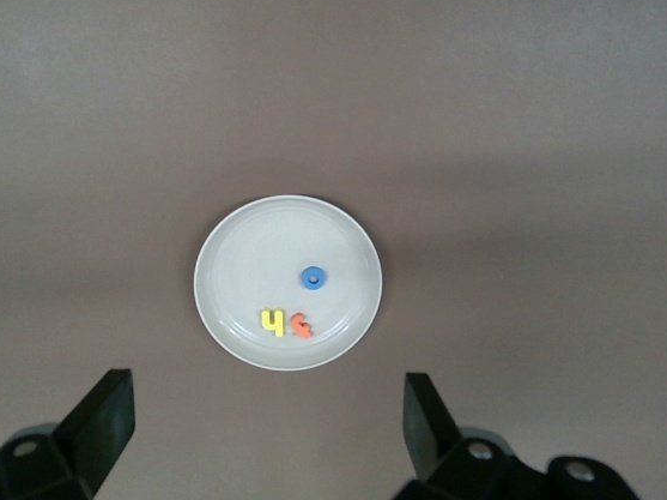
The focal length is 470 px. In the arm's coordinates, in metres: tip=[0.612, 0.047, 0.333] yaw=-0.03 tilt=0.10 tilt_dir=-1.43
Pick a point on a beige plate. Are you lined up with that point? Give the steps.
Beige plate: at (287, 282)
Going straight down, the gripper lands at: (284, 205)
Offset right in the picture ≈ 0.002 m
Offset up in the picture ≈ -0.089 m
Picture right, in the arm's axes = (cos(yaw), sin(yaw)) = (cos(-0.03), sin(-0.03)) = (1.000, -0.030)
Picture up, in the arm's axes = (-sin(yaw), cos(yaw)) = (0.030, 1.000)
Move = offset right · picture right + offset up · picture up = 0.002 · (1.000, -0.030) + (-0.089) · (0.030, 1.000) = (-0.001, -0.089) m
Goal = tip + move = (0.612, 0.047) + (-0.001, -0.089) = (0.611, -0.042) m
Length of the move = √((-0.001)² + (-0.089)²) = 0.089 m
Lined up (within 0.02 m)? 0.089 ≥ 0.02, so no
